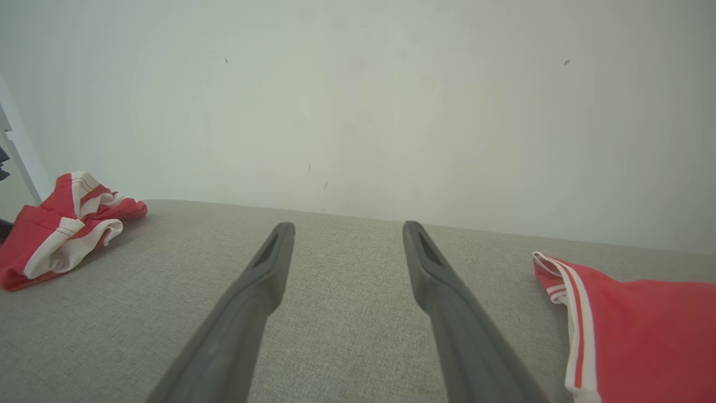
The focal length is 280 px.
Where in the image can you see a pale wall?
(358,101)

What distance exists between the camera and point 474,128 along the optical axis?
0.410 meters

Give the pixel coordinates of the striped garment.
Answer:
[632, 324]

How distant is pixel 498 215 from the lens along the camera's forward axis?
0.432 m

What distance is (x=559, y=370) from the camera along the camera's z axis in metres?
0.174

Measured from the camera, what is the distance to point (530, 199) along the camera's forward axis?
1.343ft

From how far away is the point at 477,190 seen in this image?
1.422ft

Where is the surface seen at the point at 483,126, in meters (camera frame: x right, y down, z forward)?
(0.185, -0.143, 0.405)

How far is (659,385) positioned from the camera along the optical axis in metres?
0.133

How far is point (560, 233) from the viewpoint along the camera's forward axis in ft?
1.343

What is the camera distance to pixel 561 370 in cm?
17.3
